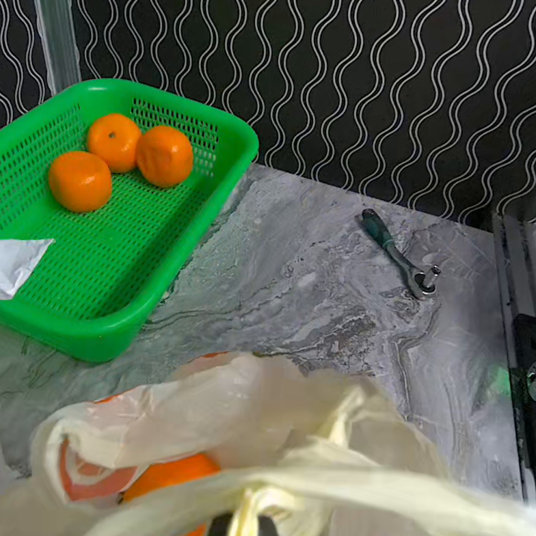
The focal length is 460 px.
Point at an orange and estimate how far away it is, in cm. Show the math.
Pixel: (81, 174)
Opposite edges: (48, 182), (111, 182)
Size in pixels = 111 - 48 = 63 px
Real size ≈ 7.5 cm
Depth = focal length * real size / size in pixels = 460 * 7.5 / 63 = 54.8 cm
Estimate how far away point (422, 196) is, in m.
0.73
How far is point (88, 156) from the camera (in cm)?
58.8
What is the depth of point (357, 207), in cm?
68.8
